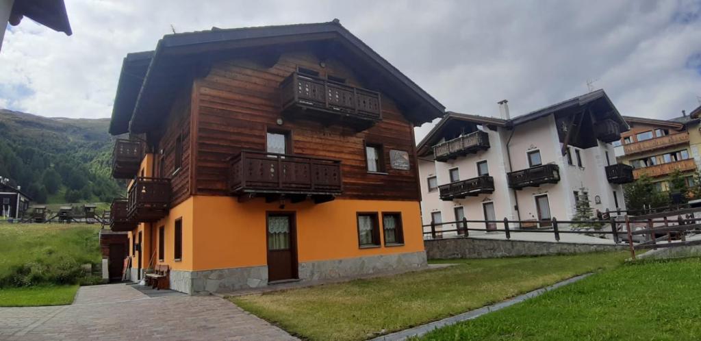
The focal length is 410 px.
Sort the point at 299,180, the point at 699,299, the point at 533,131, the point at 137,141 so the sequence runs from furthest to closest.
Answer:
the point at 533,131 → the point at 137,141 → the point at 299,180 → the point at 699,299

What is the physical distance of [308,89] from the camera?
46.3 feet

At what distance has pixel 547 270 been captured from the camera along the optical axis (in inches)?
464

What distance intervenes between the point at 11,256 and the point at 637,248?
23.9m

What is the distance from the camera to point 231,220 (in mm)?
12695

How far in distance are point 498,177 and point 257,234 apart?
813 inches

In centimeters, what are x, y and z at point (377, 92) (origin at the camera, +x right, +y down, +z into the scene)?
(109, -316, 1666)

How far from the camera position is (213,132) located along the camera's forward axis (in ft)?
42.3

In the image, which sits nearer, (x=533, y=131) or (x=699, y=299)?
(x=699, y=299)

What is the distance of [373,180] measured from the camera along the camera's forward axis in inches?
645

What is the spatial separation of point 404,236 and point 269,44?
8.95 metres

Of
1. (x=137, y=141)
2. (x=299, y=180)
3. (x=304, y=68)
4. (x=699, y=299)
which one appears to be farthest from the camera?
(x=137, y=141)

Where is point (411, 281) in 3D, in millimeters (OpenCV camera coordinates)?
(1729, 3155, 11789)

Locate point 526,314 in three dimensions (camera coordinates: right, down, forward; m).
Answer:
(2.59, 2.12, 6.09)

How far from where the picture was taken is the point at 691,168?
3803 centimetres

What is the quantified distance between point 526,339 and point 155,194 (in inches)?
540

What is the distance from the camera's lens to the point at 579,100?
25.8 m

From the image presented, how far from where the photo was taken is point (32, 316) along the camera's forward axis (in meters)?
8.84

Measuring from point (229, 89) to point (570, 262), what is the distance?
487 inches

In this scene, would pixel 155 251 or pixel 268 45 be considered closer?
pixel 268 45

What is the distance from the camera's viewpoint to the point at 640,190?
33656 mm

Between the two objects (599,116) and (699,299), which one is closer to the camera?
(699,299)

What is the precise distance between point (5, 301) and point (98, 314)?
5586mm
